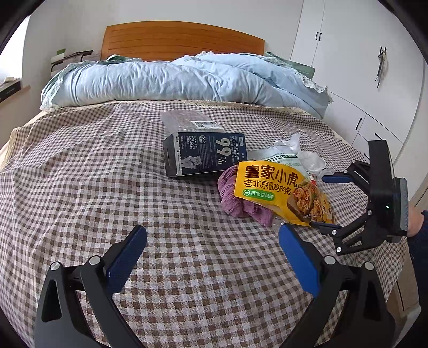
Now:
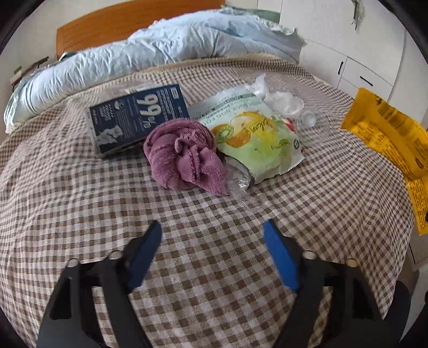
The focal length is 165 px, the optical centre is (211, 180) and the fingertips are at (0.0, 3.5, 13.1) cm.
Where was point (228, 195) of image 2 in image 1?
[270, 226]
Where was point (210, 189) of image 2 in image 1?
[260, 220]
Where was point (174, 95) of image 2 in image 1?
[240, 143]
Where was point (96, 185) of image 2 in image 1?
[167, 198]
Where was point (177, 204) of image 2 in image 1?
[235, 227]
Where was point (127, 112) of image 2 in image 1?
[208, 147]
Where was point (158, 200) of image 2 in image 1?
[221, 221]
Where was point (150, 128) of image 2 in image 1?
[222, 165]
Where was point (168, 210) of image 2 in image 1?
[229, 230]
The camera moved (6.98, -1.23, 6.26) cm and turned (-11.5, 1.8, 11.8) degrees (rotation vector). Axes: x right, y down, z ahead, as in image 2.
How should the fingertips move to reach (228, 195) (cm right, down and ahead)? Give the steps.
Match in image 1: (270, 226)
Lens distortion: too large to triangulate
Depth ≈ 17.6 cm
Right of the camera = (x - centre x) * depth / focal length = (228 - 211) * 17.6 / 165 = 1.8 cm
Down from the camera = (y - centre y) * depth / focal length = (195 - 180) * 17.6 / 165 = 1.6 cm
From the fingertips = (right, down, depth) - fingertips = (1.8, 1.6, 17.6) - (0.0, 3.5, 13.1) = (1.8, -1.9, 4.5) cm
If I closed now, would that point be between the fingertips? no
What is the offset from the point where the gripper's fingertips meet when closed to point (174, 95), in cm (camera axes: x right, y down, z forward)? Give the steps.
Match in image 1: (240, 143)
Lens distortion: too large to triangulate
Depth ≈ 19.1 cm
Right of the camera ≈ -4.9 cm
Down from the camera ≈ -11.0 cm
From the fingertips = (right, down, depth) - fingertips = (-4.9, -11.0, 19.1) - (0.0, 3.5, 13.1) = (-4.9, -14.5, 6.0) cm
If I closed now, would that point be between the fingertips? no
